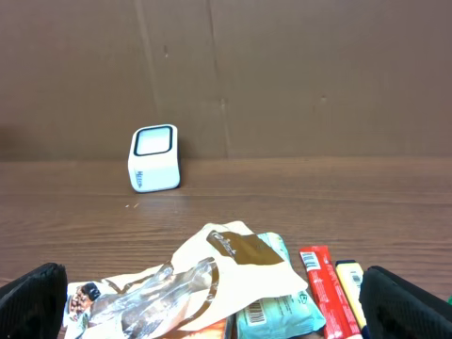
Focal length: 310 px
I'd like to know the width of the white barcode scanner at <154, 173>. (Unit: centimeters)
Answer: 8.9 centimeters.
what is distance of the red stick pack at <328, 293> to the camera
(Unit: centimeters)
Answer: 29.7 centimeters.
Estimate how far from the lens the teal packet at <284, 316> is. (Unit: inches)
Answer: 10.5 inches.
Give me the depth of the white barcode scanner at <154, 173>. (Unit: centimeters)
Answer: 54.6 centimeters.
